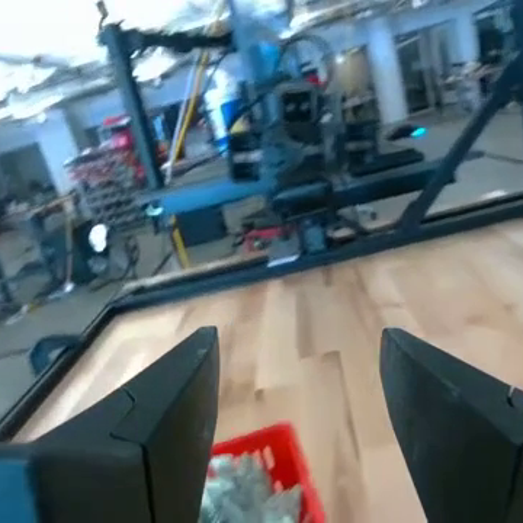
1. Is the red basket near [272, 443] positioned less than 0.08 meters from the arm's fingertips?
No
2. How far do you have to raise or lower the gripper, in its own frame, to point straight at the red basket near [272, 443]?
Down 0.142 meters
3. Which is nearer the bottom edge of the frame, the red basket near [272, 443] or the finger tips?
The red basket near [272, 443]
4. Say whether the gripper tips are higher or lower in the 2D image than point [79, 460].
Higher
